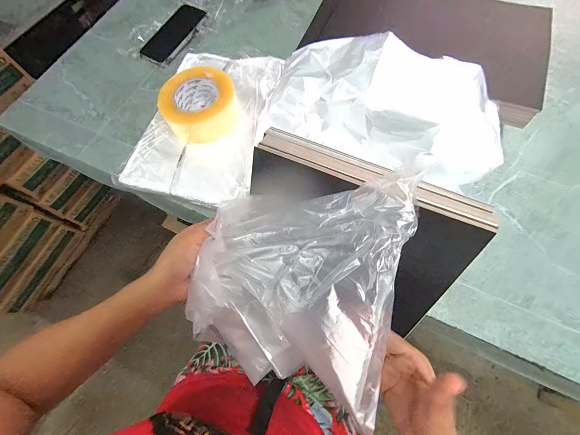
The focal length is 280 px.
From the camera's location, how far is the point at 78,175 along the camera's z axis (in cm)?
119.3

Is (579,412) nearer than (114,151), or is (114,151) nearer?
(114,151)

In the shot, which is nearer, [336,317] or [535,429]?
[336,317]

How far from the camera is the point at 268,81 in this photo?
1.712 ft

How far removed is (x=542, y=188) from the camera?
45.0cm

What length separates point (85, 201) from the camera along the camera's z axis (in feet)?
4.211

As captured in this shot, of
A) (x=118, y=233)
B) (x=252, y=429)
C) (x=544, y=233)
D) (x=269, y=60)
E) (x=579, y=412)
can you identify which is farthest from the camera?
(x=118, y=233)

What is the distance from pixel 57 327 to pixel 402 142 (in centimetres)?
50.2

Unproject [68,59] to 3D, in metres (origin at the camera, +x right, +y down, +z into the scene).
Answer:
(-0.537, -0.385, 0.670)

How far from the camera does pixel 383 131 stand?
0.416 meters

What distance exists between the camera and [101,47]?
0.661 metres

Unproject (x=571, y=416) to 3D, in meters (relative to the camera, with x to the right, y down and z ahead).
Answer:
(0.998, 0.705, 0.976)

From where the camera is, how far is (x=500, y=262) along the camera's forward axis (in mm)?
410

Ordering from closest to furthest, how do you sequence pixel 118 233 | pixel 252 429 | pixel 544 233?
pixel 252 429 < pixel 544 233 < pixel 118 233

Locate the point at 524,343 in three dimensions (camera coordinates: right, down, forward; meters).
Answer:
(0.309, 0.167, 0.364)

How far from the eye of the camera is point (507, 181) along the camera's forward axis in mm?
455

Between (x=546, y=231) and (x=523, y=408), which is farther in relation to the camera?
(x=523, y=408)

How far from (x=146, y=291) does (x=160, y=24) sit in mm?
657

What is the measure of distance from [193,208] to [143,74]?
0.370 m

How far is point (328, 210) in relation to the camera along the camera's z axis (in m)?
0.277

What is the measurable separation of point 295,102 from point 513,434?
4.603 ft

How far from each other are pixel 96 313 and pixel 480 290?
50.1 centimetres

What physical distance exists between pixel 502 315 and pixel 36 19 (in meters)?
1.732
